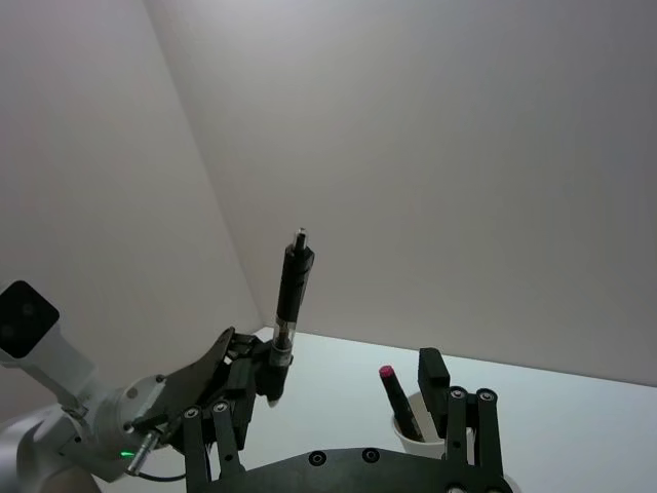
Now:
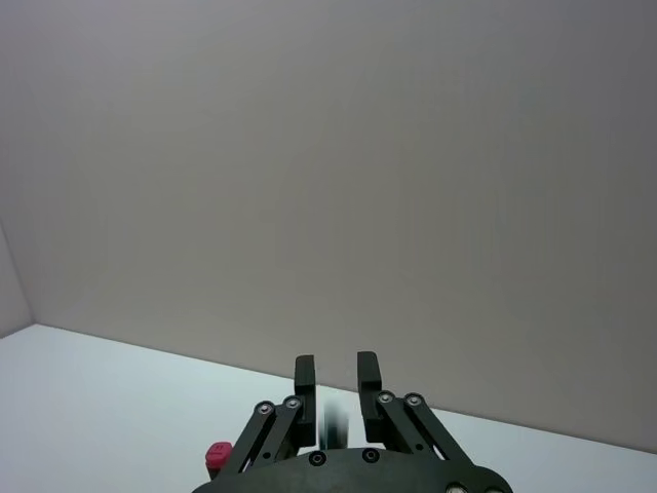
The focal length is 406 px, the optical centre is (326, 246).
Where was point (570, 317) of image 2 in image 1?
[652, 288]
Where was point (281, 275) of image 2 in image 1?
[419, 276]
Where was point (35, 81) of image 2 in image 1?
[245, 167]
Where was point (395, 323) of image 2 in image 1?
[509, 304]
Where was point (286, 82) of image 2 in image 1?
[401, 143]
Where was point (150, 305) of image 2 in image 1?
[331, 306]
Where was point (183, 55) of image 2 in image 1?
[332, 137]
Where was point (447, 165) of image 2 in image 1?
[524, 183]
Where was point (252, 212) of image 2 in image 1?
[391, 233]
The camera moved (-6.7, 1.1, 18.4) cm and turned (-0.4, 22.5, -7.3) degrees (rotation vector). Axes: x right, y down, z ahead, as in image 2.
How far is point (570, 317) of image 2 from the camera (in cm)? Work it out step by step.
Same point in image 1: (652, 288)
Lens distortion: small
With the camera's turn undone = (652, 288) rotated by (0.4, -22.5, 7.3) degrees = (439, 302)
Parallax in x = 439 - 570 = -131 px
Pixels from centre = 439 - 326 = 113 px
Depth = (focal length * move right - pixels from centre * move ahead) / parallax = (406 * (-6.7) - 113 * 18.4) / (-131) = (-2720.2 - 2079.2) / (-131) = -4799.4 / (-131) = 36.6 cm
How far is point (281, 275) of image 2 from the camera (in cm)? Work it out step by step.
Same point in image 1: (419, 276)
Lens distortion: small
With the camera's turn undone = (419, 276) rotated by (0.4, -22.5, 7.3) degrees = (253, 274)
Parallax in x = 253 - 281 = -28 px
Pixels from centre = 253 - 326 = -73 px
Depth = (focal length * move right - pixels from centre * move ahead) / parallax = (406 * (-6.7) - (-73) * 18.4) / (-28) = (-2720.2 - (-1343.2)) / (-28) = -1377 / (-28) = 49.2 cm
